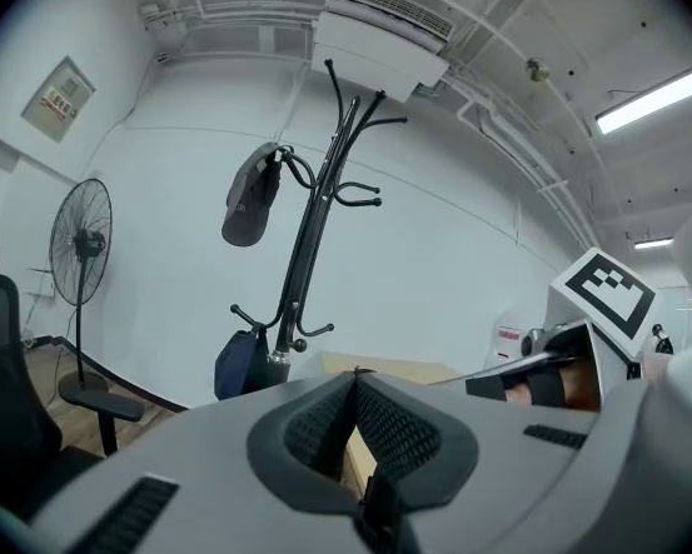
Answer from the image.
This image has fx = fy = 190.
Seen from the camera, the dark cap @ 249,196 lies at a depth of 50.1 cm.
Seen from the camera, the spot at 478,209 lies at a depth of 164.3 cm.
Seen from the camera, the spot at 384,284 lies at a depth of 138.5 cm.
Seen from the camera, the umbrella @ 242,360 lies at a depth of 37.6 cm.
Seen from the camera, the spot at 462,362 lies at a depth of 152.4 cm.
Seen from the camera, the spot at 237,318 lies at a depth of 116.2 cm.
